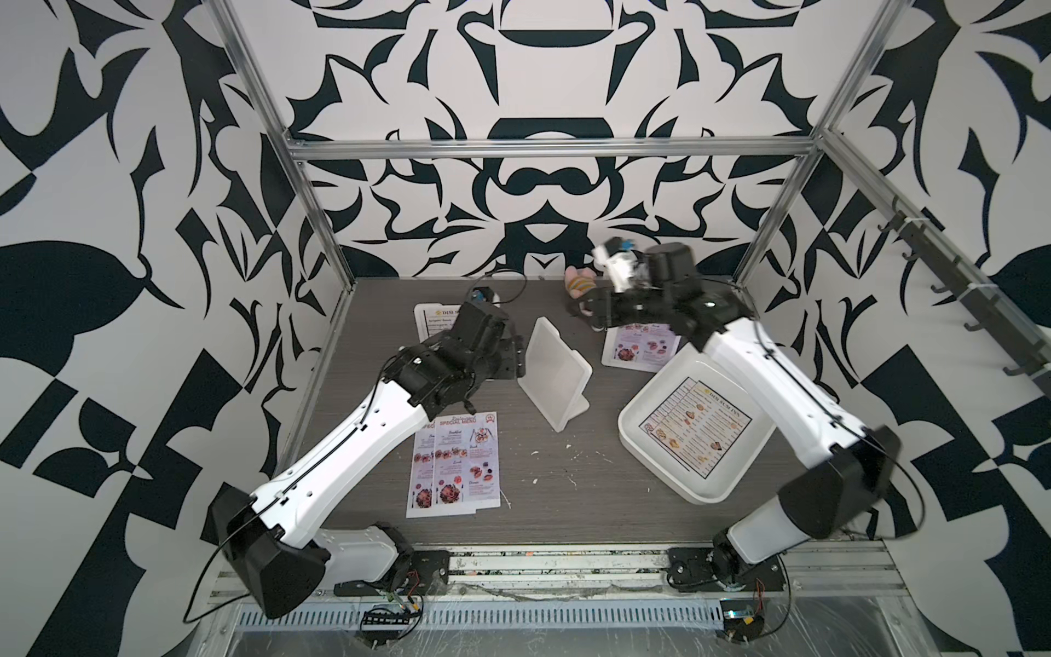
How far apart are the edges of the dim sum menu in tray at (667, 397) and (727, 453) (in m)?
0.17
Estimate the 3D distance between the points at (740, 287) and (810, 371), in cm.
37.9
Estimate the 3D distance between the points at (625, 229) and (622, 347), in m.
0.36
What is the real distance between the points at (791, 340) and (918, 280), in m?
0.33
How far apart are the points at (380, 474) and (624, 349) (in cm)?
61.4
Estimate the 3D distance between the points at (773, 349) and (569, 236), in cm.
73.6
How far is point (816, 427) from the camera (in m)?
0.44
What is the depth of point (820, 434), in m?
0.44
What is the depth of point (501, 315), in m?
0.56
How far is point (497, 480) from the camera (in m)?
0.86
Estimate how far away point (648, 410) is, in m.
0.96
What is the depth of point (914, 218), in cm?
69.9
